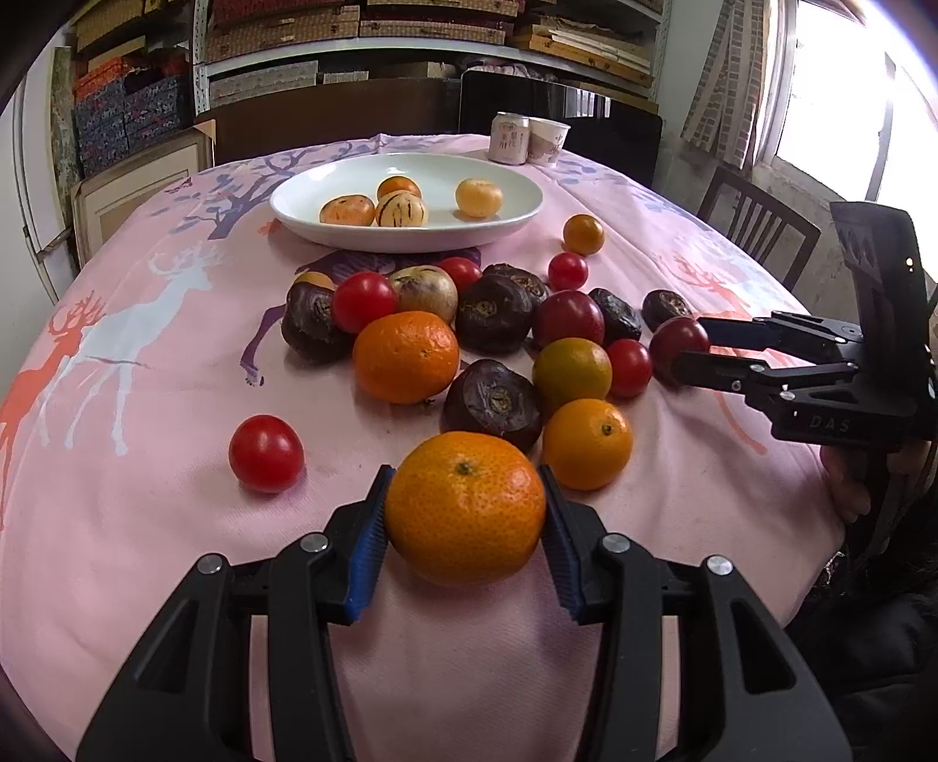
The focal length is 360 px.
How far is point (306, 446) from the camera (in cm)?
14.3
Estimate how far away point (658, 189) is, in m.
1.389
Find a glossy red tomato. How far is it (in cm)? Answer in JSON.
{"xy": [265, 451], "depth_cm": 11.3}
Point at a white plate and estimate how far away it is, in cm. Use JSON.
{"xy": [298, 202], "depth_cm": 28.7}
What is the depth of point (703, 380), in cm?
15.5
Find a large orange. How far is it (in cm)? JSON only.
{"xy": [464, 503], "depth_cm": 8.5}
